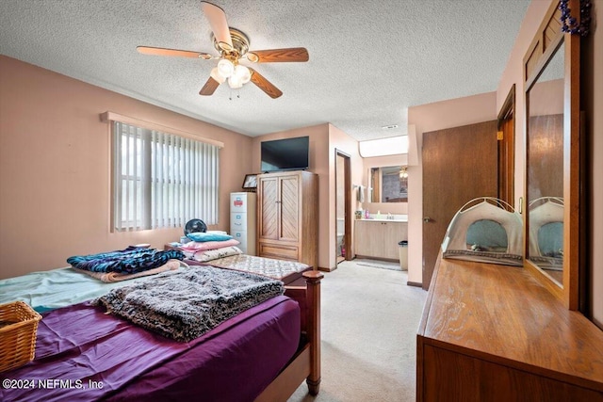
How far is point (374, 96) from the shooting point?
3078mm

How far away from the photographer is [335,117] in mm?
3855

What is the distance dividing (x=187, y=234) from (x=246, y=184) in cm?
175

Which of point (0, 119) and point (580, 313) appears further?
point (0, 119)

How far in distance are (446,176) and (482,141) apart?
1.66 ft

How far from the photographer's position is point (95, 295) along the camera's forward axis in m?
1.46

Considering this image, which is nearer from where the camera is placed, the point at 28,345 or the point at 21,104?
the point at 28,345

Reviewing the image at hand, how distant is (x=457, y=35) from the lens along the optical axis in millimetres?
1951

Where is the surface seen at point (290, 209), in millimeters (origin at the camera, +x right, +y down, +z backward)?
(-181, 141, -3977)

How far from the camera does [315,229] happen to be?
13.8 ft

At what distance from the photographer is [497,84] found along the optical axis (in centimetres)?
272

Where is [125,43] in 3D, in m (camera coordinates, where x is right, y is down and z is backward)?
(-1.51, -1.36, -2.05)

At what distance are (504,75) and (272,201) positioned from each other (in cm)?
338

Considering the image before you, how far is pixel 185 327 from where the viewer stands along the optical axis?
0.97 metres

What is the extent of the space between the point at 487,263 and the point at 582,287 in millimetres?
652

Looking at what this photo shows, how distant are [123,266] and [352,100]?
307cm

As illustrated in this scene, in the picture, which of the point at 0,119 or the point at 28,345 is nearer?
the point at 28,345

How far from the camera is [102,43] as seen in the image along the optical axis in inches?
80.4

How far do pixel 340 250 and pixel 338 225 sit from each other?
63 centimetres

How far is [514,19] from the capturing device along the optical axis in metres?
1.77

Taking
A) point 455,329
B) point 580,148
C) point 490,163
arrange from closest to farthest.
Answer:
1. point 455,329
2. point 580,148
3. point 490,163

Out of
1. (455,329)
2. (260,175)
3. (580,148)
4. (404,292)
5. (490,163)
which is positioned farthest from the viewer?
(260,175)

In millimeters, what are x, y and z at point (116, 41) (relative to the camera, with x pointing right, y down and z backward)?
(-1572, -1352, -2025)
